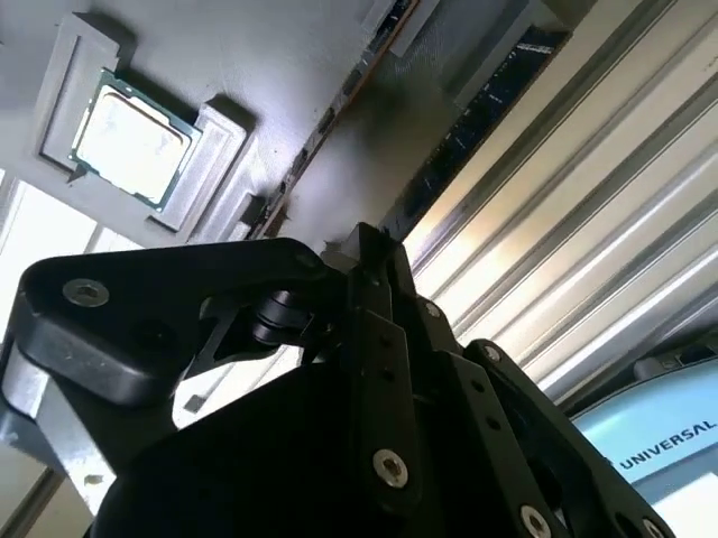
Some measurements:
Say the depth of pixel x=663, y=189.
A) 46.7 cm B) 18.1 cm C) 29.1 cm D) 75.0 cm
B

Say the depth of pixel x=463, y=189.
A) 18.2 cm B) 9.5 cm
A

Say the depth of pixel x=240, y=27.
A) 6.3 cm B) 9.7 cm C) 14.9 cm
C

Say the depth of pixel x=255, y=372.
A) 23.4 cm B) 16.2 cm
A

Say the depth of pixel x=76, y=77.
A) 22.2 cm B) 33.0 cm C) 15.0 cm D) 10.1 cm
C

